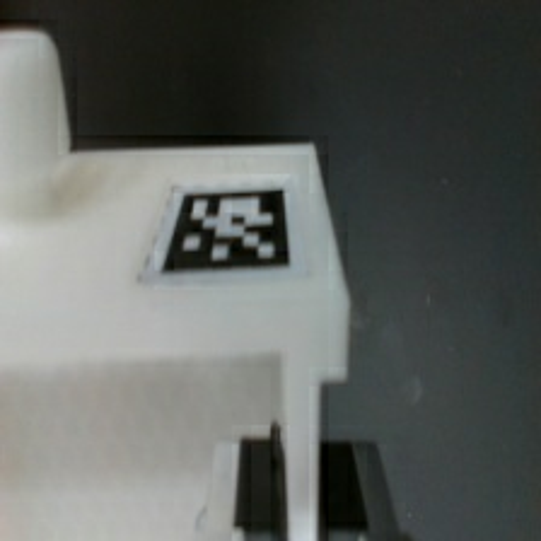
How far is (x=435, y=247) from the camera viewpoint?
14.7 cm

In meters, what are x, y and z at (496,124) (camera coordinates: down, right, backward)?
(-0.028, 0.079, -0.136)

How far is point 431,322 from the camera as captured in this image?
0.155m

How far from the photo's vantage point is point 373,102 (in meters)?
0.134

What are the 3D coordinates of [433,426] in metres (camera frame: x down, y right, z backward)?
(0.040, 0.070, -0.168)

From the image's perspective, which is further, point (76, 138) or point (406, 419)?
point (406, 419)

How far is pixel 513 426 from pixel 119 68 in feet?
0.590

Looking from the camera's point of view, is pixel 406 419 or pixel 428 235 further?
pixel 406 419

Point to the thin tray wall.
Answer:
(300, 387)

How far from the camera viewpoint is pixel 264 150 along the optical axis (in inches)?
5.25

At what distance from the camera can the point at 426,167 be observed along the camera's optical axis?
140 millimetres

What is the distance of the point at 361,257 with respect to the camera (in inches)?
5.85

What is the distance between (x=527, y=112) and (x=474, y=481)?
0.095 m

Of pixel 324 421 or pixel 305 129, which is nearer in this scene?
pixel 305 129

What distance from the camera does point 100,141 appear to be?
5.43 inches

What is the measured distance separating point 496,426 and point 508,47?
0.092m

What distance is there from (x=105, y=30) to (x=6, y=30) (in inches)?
1.31

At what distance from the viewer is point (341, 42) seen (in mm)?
129
